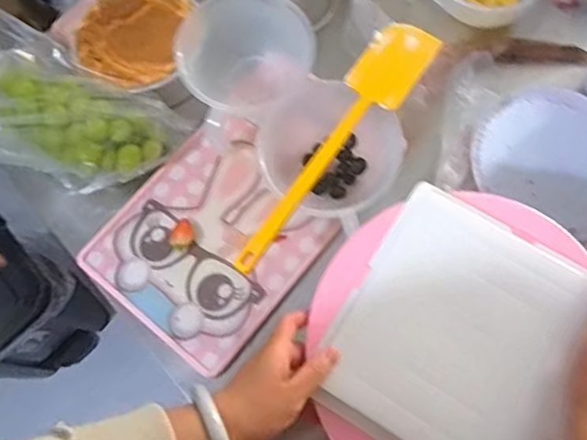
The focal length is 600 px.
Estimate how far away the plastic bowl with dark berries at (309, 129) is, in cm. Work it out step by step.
Endpoints: (330, 79), (330, 220)
Real span ~ 16.3 cm
Span in the image = 220 - 79 = 141 px
Distance from the camera = focal length * real span / span in the image = 600 * 16.3 / 141 = 69.4 cm
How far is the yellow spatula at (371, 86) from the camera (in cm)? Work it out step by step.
Endpoints: (421, 29), (239, 272)
Real span ~ 32.5 cm
Span in the image = sqrt((421 - 239)**2 + (272 - 29)**2) = 304 px
Distance from the camera = focal length * real span / span in the image = 600 * 32.5 / 304 = 64.1 cm
